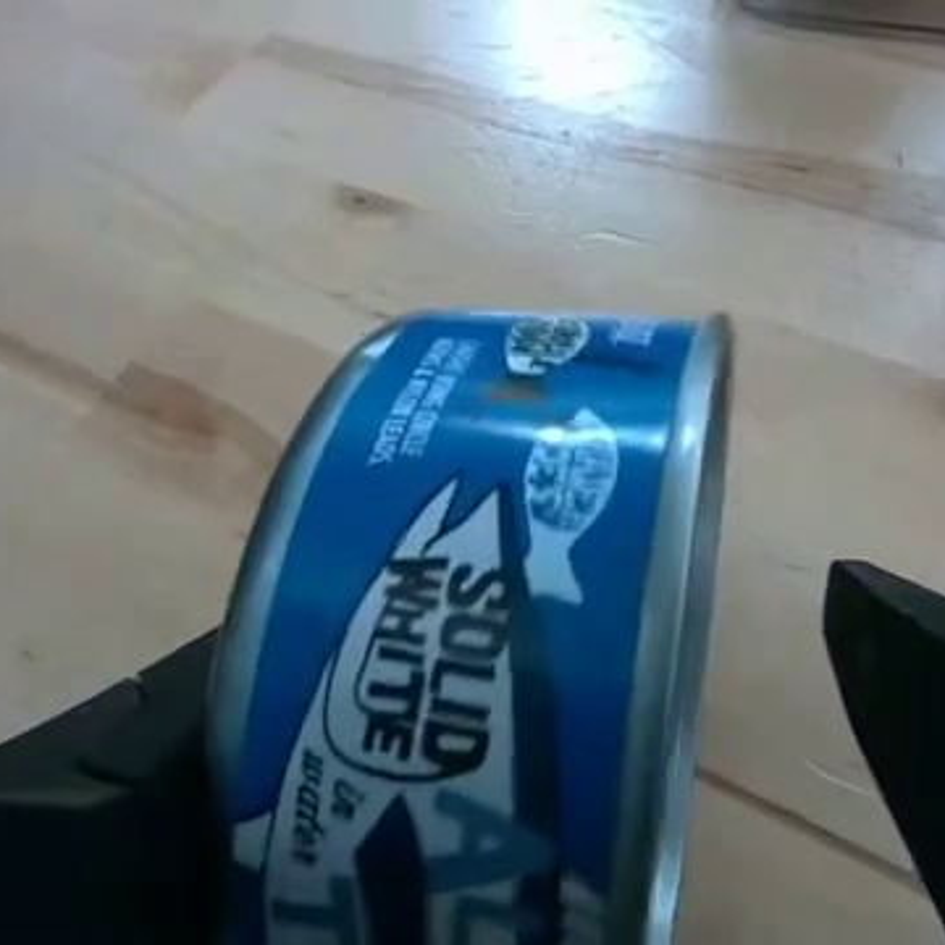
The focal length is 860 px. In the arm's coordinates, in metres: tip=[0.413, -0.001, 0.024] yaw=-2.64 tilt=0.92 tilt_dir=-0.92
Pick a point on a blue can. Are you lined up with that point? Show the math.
Blue can: pixel (479, 631)
Spot straight below the gripper: (611, 609)
Offset right in the picture ≈ -0.005 m
Offset up in the picture ≈ -0.021 m
Picture right, in the arm's axes = (cos(yaw), sin(yaw)) = (cos(-2.64), sin(-2.64)) = (-0.877, -0.481)
Picture up, in the arm's axes = (-sin(yaw), cos(yaw)) = (0.481, -0.877)
Move = offset right × picture right + offset up × picture up = -0.005 × (-0.877, -0.481) + (-0.021) × (0.481, -0.877) = (-0.006, 0.021) m
Goal = tip + move = (0.413, -0.001) + (-0.006, 0.021) = (0.407, 0.020) m
Length of the move = √((-0.006)² + 0.021²) = 0.022 m
Lined up (within 0.02 m)? 0.022 ≥ 0.02, so no
